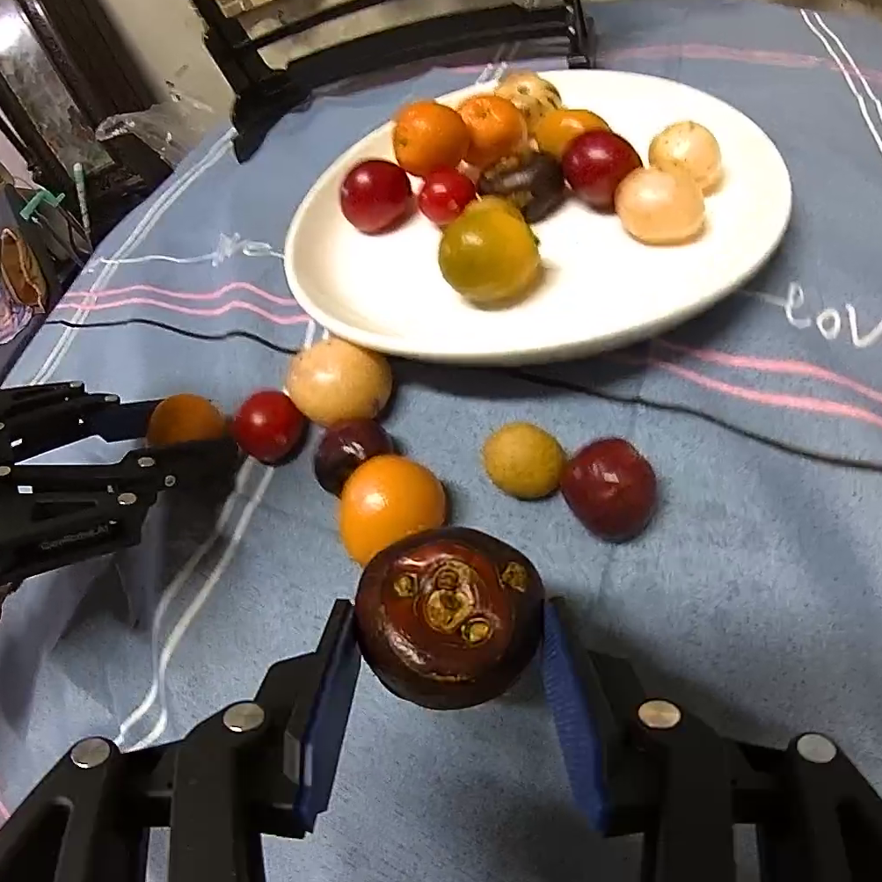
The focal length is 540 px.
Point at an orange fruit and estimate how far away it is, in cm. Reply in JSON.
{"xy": [389, 499], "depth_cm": 17.3}
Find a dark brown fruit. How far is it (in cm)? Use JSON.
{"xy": [448, 607], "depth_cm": 11.0}
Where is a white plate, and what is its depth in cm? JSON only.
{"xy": [609, 289], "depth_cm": 21.2}
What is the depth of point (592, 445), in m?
0.167
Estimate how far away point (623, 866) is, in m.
0.120
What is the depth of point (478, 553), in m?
0.117
